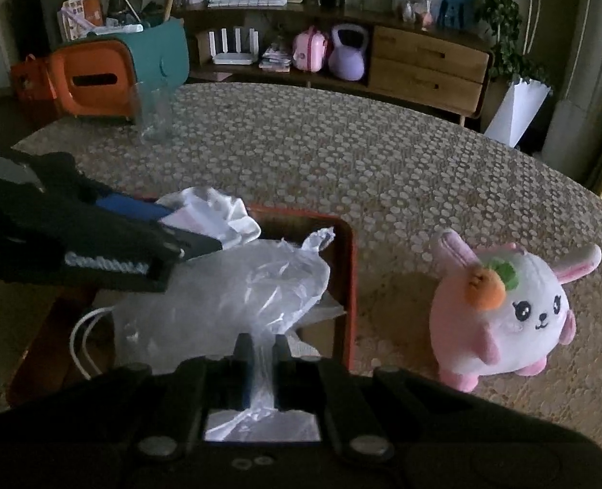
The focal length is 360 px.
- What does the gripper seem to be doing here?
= Handling a plastic bag in a tray
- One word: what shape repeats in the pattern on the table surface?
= Circles
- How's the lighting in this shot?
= It's dim overall, with the foreground gripper mostly in dark shadow.
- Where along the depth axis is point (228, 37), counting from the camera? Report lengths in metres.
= 1.590
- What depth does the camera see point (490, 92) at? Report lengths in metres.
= 1.308
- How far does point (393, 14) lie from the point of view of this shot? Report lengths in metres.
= 1.402
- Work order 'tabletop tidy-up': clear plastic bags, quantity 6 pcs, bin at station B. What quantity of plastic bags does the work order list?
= 6 pcs
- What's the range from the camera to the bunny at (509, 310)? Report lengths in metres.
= 0.182
